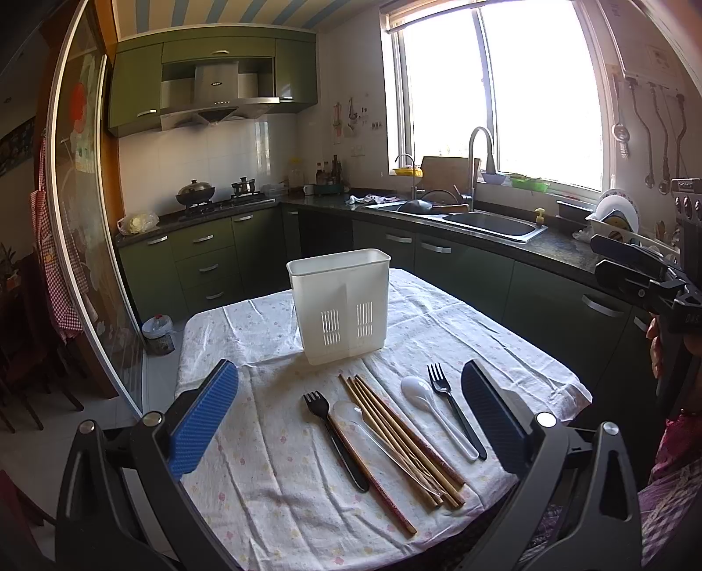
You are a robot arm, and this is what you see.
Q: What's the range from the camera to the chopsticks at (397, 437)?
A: It's about 28 cm away.
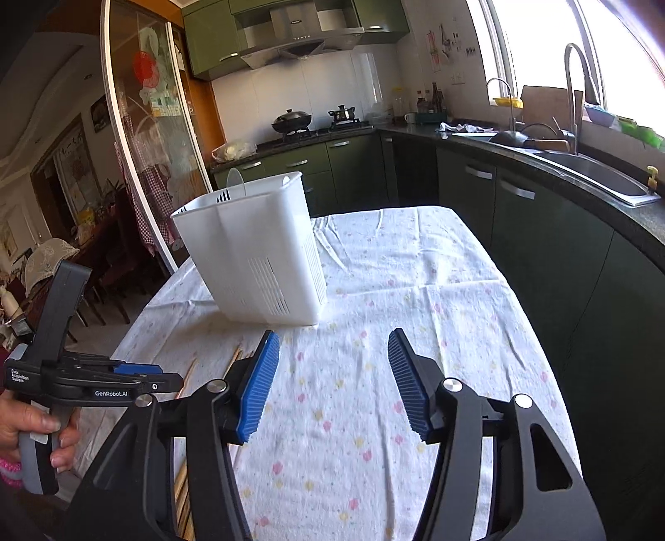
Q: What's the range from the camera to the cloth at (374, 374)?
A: It's about 22 cm away.
